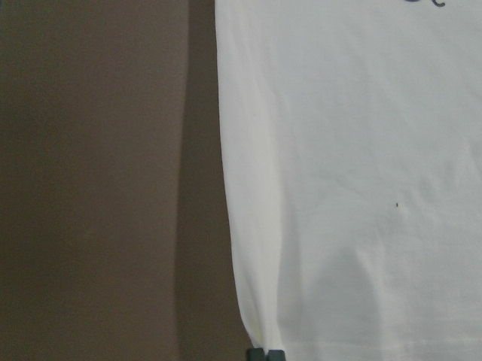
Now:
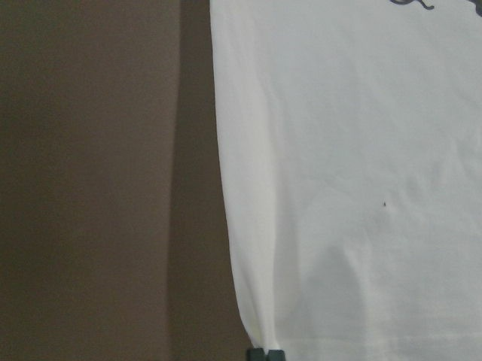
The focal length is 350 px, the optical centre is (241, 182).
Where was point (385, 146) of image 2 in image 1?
[397, 145]
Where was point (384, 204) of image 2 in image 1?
[396, 205]
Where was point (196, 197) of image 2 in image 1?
[205, 197]
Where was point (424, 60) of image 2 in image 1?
[436, 58]
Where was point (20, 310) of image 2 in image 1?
[27, 312]
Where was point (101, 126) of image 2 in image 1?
[109, 126]
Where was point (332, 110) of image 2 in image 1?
[343, 108]
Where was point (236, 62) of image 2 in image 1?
[245, 61]
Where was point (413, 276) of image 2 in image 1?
[427, 278]
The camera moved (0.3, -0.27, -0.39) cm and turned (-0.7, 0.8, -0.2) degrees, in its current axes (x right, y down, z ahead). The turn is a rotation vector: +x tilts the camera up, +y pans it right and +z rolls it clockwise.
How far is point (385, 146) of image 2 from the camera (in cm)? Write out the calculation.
Match in image 1: (397, 145)
Lens distortion: small
Without the rotation = (397, 145) rotated by (0.7, -0.8, 0.2) degrees = (392, 141)
Shift in x = 392 - 385 = 7 px, too small to triangulate
Estimated depth ~ 24.5 cm
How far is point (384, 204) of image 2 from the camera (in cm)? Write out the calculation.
Match in image 1: (396, 205)
Lens distortion: small
Without the rotation = (396, 205) rotated by (0.7, -0.8, 0.2) degrees = (390, 201)
Shift in x = 390 - 384 = 6 px, too small to triangulate
Estimated depth ~ 23.3 cm
